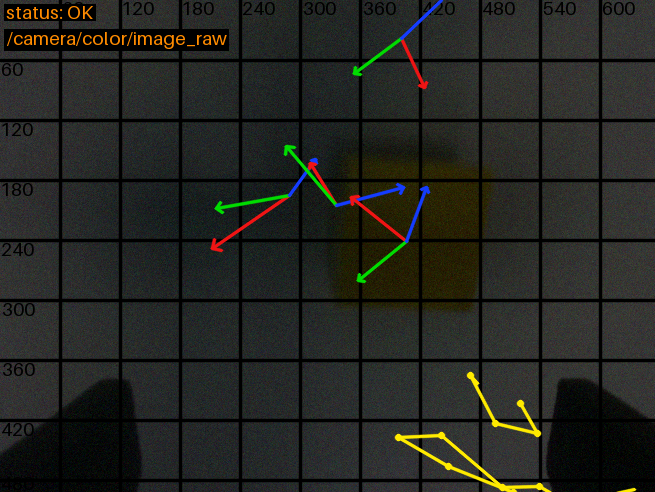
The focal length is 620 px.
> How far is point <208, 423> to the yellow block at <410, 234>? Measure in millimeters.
around 110 mm
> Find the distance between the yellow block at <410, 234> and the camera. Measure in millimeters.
around 171 mm
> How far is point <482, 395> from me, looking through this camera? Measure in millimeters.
around 231 mm
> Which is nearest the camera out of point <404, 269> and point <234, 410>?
point <404, 269>
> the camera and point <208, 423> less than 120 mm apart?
no
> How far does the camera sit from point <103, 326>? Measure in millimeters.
around 216 mm
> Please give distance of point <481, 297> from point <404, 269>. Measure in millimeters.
around 61 mm
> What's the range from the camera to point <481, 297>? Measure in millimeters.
around 222 mm
